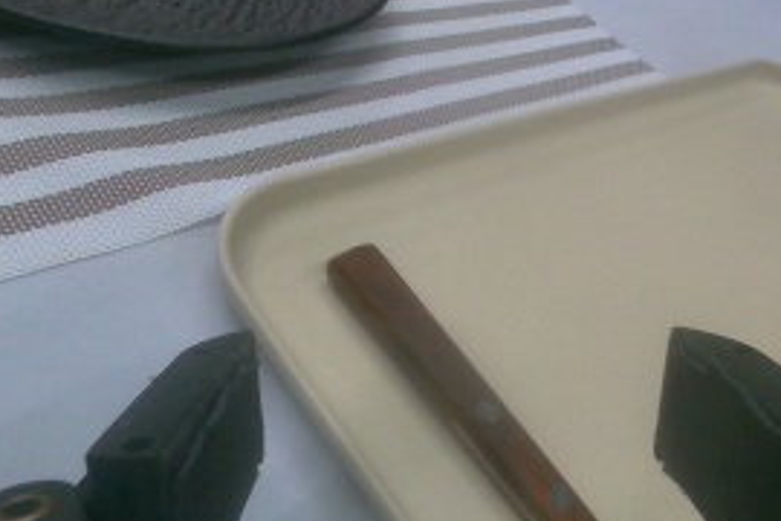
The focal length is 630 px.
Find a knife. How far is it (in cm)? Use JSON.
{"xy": [365, 282], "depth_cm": 17.7}
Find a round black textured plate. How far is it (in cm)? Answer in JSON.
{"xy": [218, 18], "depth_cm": 24.0}
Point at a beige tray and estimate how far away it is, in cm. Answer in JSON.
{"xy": [704, 204], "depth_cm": 26.9}
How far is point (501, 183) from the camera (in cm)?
23.6
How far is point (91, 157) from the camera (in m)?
0.190
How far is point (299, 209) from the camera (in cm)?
19.6
